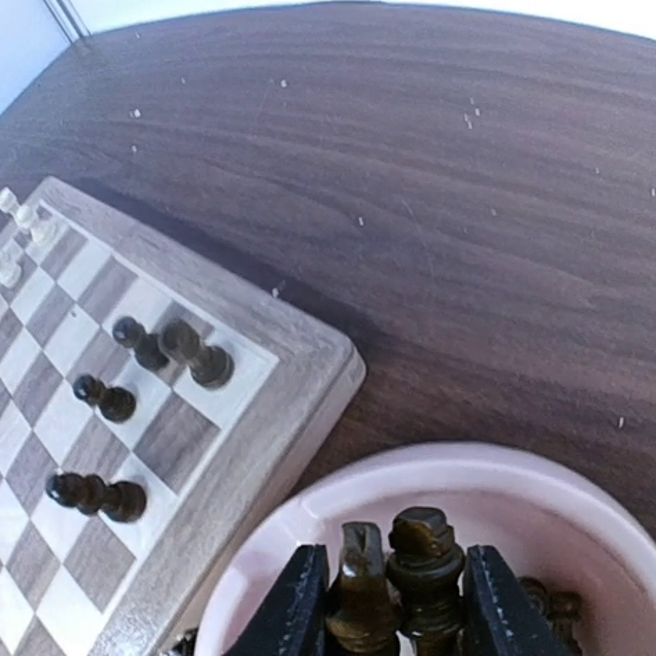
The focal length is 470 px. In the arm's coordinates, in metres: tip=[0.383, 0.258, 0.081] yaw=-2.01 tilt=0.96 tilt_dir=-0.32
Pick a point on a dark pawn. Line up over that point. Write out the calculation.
Dark pawn: at (114, 402)
Spot straight below the gripper: (395, 571)
Gap right in the image ≈ -0.115 m
Gap up in the image ≈ 0.056 m
Image right, in the arm's axes = (cos(yaw), sin(yaw)) = (cos(-2.01), sin(-2.01)) = (-0.425, -0.905)
Image up, in the arm's axes = (-sin(yaw), cos(yaw)) = (0.905, -0.425)
Move = gap right * image right + gap up * image up = -0.115 * (-0.425, -0.905) + 0.056 * (0.905, -0.425) = (0.100, 0.080) m
Target = tip + move = (0.383, 0.258) + (0.100, 0.080) = (0.483, 0.338) m
Length of the move = sqrt(0.100^2 + 0.080^2) = 0.128 m
Lined up already (within 0.02 m)? 0.128 >= 0.02, so no
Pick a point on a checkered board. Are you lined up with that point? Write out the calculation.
Checkered board: at (35, 573)
Spot straight below the gripper: (395, 571)
Gap right in the image ≈ -0.164 m
Gap up in the image ≈ -0.018 m
Image right, in the arm's axes = (cos(yaw), sin(yaw)) = (cos(-2.01), sin(-2.01)) = (-0.425, -0.905)
Image up, in the arm's axes = (-sin(yaw), cos(yaw)) = (0.905, -0.425)
Move = gap right * image right + gap up * image up = -0.164 * (-0.425, -0.905) + (-0.018) * (0.905, -0.425) = (0.053, 0.156) m
Target = tip + move = (0.383, 0.258) + (0.053, 0.156) = (0.436, 0.414) m
Length of the move = sqrt(0.053^2 + 0.156^2) = 0.165 m
Lined up (within 0.02 m)? 0.165 >= 0.02, so no
